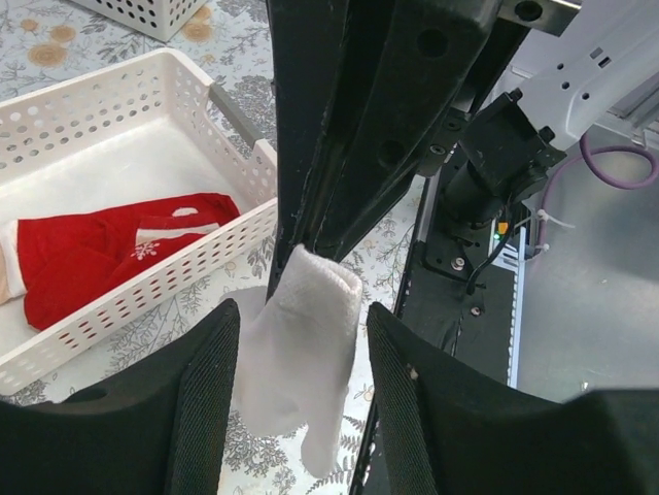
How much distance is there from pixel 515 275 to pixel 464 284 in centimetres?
7.1

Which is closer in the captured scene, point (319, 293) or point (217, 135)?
point (319, 293)

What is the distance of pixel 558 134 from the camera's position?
384mm

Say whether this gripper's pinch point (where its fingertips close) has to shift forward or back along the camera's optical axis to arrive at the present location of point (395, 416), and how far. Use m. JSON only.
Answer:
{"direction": "back", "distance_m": 0.050}

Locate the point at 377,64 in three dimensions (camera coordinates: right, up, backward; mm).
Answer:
(12, 45, -109)

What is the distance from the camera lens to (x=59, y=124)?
16.07 inches

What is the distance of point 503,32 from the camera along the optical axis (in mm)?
128

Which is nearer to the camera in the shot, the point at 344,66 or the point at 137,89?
the point at 344,66

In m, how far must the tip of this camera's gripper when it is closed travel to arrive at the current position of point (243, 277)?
0.290

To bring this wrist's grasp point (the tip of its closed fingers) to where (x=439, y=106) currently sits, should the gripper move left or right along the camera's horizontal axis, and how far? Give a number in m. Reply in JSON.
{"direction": "right", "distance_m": 0.036}

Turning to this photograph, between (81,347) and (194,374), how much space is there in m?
0.321

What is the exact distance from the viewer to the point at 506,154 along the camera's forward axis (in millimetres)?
410

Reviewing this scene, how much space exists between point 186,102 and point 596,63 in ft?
1.245

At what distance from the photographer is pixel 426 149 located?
0.515ft

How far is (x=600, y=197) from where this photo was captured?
60.4cm

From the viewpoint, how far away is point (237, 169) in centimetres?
44.7

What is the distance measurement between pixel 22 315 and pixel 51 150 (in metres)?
0.166

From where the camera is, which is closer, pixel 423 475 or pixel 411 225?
pixel 423 475

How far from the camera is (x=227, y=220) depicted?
442 mm

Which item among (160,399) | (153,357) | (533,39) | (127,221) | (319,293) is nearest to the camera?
(160,399)

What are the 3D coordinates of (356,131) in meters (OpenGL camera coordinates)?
(0.007, 0.032, -0.124)

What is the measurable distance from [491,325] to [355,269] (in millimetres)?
153

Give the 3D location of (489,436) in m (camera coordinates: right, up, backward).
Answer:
(0.018, -0.021, -0.050)

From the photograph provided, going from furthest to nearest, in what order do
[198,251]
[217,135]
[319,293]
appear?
[217,135], [198,251], [319,293]

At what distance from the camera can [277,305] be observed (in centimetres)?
14.8

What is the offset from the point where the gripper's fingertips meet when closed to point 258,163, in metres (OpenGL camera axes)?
(-0.058, 0.099, -0.267)

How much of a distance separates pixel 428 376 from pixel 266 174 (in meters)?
0.352
